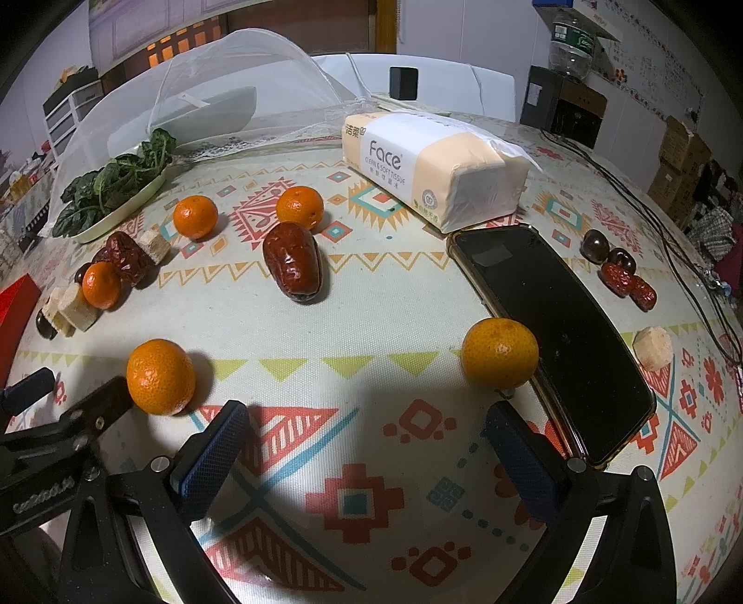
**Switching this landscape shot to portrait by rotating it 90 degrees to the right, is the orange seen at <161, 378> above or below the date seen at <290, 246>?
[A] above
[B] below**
A

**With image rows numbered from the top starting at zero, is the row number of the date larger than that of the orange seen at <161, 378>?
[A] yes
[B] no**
B

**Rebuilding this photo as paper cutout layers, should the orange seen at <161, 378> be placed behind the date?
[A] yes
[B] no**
B

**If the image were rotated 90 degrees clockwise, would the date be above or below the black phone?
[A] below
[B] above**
B

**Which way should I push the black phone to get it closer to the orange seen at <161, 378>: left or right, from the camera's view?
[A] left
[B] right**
A

